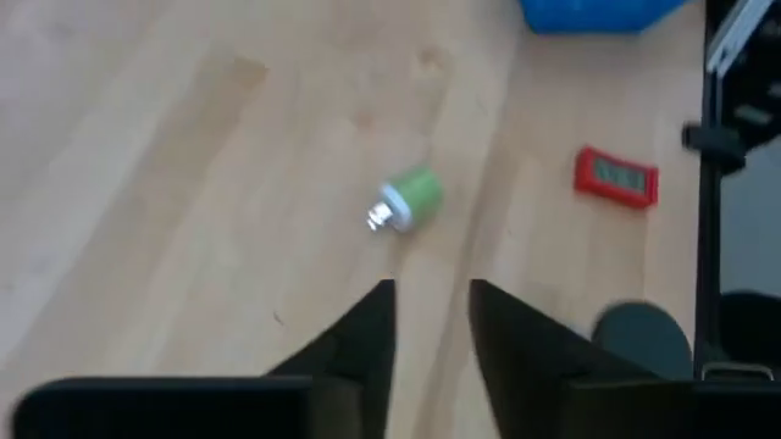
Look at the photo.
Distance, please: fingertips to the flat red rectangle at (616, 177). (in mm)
261 mm
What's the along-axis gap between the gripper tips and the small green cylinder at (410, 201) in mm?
148 mm
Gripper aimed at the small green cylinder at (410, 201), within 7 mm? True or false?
False
